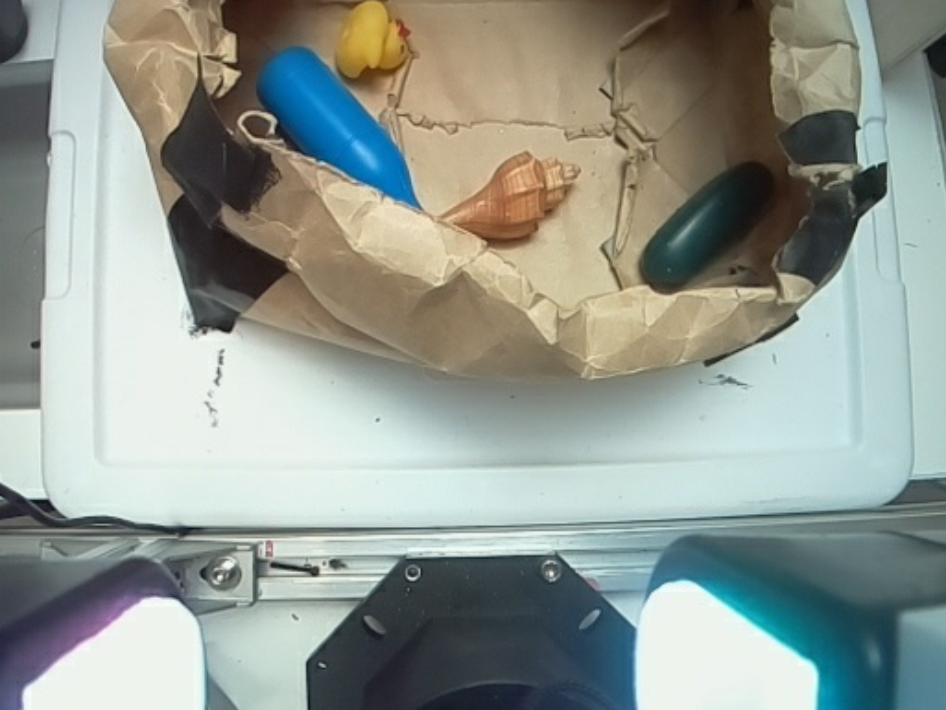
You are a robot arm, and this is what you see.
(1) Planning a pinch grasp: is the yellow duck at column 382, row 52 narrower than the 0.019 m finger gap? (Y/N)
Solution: N.
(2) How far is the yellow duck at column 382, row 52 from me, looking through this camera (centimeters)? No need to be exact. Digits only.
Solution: 28
